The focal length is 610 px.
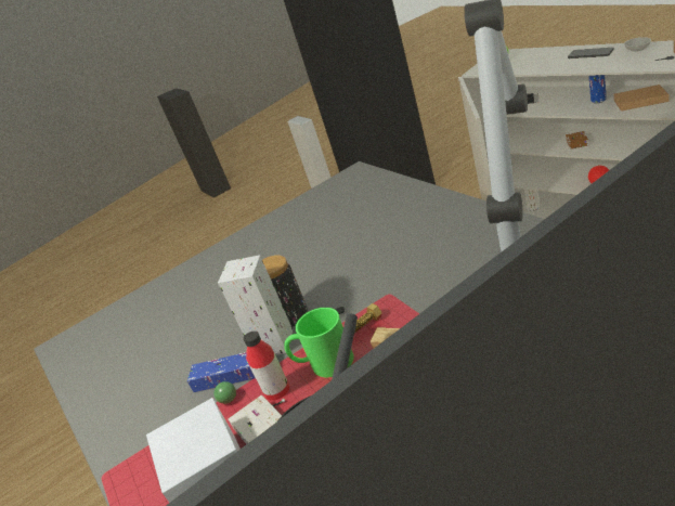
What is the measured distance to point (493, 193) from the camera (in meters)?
1.208

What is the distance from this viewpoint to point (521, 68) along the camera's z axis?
2154 mm

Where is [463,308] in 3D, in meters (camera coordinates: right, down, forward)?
(0.124, 0.054, 0.596)

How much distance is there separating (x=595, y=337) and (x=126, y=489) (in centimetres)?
85.2

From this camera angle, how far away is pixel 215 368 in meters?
1.281

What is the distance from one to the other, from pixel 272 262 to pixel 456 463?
2.473 feet

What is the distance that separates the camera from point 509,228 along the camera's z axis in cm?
122.1

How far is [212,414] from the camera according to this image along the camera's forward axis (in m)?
1.070

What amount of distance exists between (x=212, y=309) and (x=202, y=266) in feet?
0.783

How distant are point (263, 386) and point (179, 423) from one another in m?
0.173

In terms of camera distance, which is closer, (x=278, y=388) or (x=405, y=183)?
(x=278, y=388)

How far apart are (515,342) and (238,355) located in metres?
0.754

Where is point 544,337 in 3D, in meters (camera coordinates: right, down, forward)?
(0.239, 0.098, 0.694)

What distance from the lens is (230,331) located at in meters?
1.441

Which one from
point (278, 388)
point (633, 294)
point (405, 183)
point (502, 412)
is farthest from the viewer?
point (405, 183)

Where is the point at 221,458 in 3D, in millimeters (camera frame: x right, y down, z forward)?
(-181, 324, 982)

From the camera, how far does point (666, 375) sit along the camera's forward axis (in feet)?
3.040

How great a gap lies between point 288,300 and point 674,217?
0.797m

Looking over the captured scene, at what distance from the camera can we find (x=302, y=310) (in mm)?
1376

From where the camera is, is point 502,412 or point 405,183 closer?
point 502,412

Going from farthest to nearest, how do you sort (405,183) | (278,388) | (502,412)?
(405,183), (278,388), (502,412)

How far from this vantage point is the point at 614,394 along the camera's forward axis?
842 millimetres

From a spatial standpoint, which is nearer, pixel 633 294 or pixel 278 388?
pixel 633 294
